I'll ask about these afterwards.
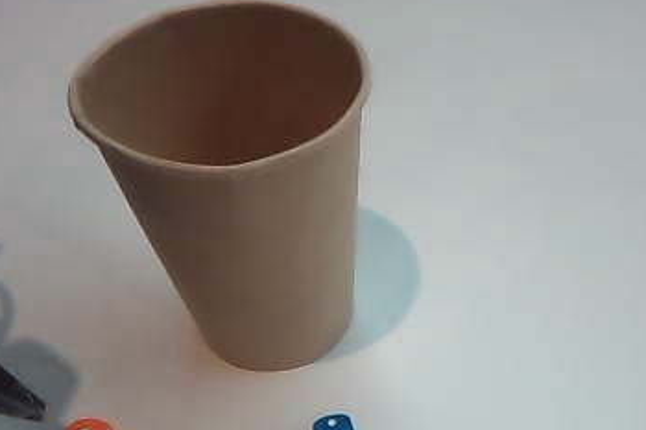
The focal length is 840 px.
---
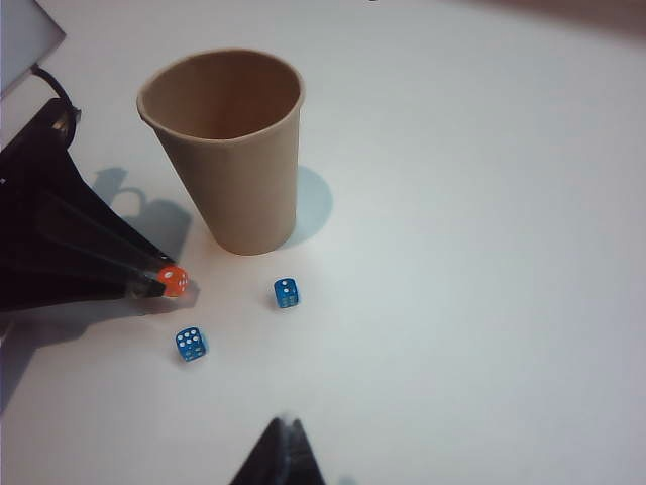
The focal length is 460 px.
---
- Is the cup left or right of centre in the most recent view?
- Left
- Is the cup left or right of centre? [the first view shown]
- Left
